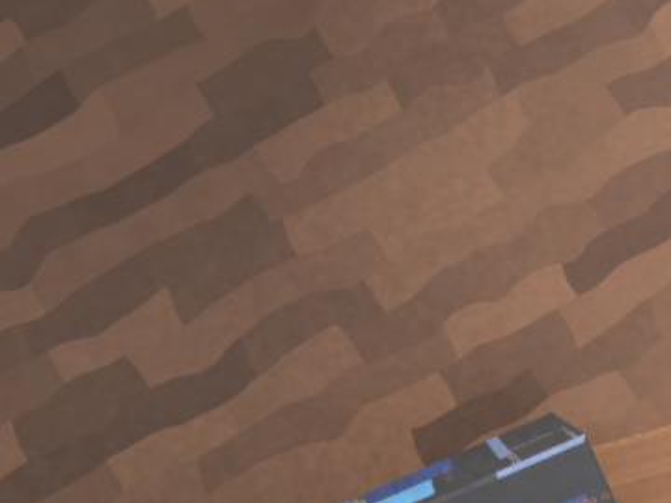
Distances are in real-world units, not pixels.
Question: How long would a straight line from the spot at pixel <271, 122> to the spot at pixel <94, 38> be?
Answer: 4.3 cm

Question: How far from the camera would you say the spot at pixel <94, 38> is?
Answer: 16.3 cm

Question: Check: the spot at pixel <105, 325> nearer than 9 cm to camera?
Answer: no

